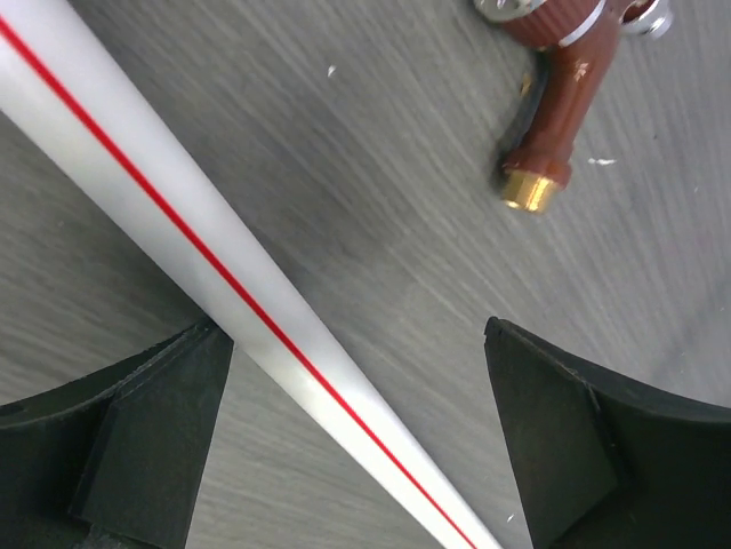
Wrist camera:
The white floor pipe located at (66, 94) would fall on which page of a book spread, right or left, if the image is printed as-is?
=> left
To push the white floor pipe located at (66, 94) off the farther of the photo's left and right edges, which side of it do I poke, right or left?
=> left
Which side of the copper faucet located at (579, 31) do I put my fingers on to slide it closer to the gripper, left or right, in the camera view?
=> right
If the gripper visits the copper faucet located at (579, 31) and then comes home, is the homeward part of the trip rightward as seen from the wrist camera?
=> no
